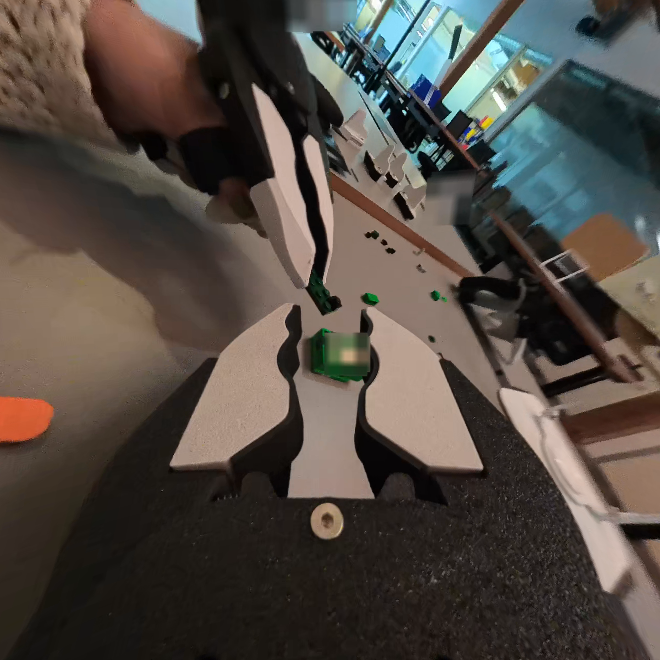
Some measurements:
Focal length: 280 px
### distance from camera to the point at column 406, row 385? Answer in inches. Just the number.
3.3

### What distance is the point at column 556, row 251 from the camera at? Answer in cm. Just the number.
367.9

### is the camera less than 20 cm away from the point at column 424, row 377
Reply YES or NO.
YES

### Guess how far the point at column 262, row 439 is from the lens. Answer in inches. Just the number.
2.6

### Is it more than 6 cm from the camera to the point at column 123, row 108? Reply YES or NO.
YES

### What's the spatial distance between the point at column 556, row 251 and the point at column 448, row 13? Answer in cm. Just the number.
430.5

